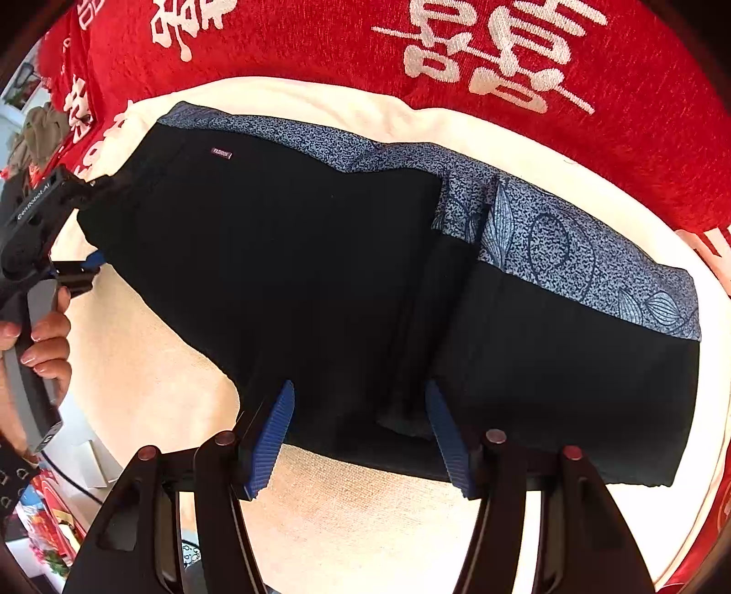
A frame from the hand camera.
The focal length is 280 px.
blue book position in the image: not in view
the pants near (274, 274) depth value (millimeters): 166
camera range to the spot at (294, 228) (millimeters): 171
